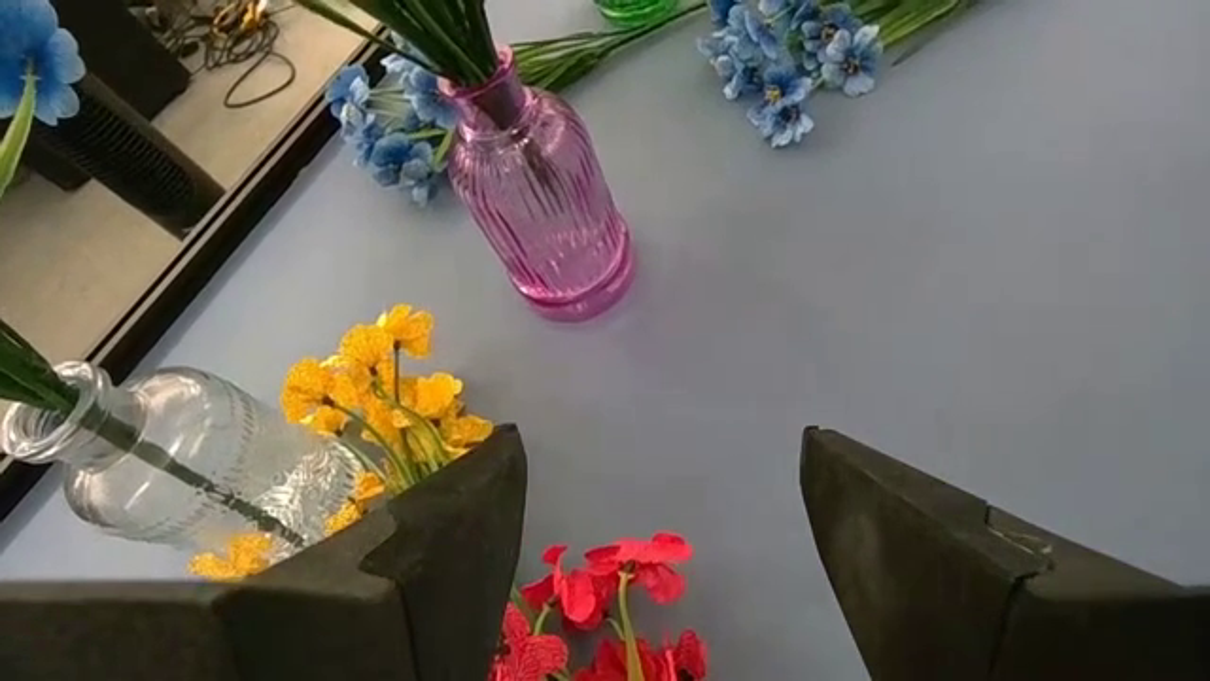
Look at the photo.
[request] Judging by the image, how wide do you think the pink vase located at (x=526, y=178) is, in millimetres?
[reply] 55 mm.
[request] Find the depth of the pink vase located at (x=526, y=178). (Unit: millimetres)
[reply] 237 mm.
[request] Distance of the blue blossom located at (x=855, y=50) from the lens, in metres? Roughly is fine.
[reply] 0.33 m.
